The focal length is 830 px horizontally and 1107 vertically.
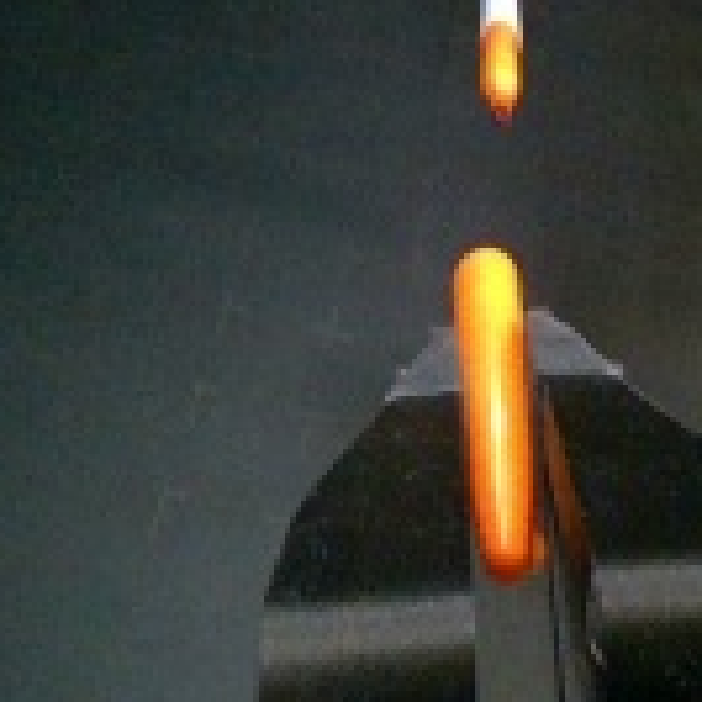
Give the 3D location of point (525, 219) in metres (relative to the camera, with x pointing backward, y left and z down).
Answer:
(-0.456, -0.098, -0.056)

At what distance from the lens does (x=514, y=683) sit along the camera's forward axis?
328 millimetres

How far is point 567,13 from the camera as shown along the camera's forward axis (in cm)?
56.2

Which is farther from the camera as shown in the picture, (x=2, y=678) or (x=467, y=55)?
(x=467, y=55)

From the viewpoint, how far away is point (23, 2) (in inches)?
21.21

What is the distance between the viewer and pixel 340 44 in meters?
0.532

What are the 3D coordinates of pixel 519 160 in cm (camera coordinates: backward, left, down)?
(-48.1, -10.1, -8.5)

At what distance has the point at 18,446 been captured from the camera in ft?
1.241

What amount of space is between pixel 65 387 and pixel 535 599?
0.717ft

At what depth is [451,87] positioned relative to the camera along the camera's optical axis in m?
0.514

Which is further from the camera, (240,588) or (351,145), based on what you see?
(351,145)

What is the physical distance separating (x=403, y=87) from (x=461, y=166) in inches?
2.56

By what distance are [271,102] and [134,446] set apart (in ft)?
0.627

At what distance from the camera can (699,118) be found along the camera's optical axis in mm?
508

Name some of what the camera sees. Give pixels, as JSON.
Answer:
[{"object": "short orange tube", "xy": [488, 435]}]

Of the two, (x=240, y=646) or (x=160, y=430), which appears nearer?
(x=240, y=646)

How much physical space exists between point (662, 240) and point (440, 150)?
0.442 feet

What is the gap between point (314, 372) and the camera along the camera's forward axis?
0.400 m
